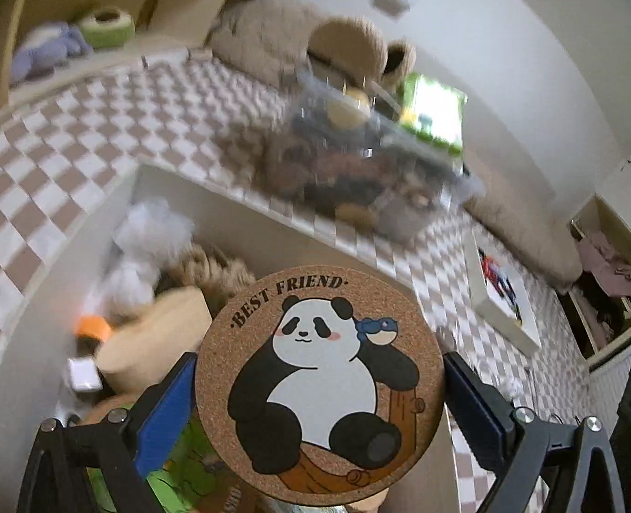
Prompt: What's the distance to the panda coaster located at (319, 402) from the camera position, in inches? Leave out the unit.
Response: 3.4

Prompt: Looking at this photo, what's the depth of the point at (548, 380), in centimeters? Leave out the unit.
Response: 55.0

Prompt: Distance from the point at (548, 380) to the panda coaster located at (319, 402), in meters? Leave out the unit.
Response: 0.867

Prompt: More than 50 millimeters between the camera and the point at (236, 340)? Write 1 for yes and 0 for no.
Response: 1

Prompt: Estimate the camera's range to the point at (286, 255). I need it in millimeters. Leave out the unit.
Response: 228

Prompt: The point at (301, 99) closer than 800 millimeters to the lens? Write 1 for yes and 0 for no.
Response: 1

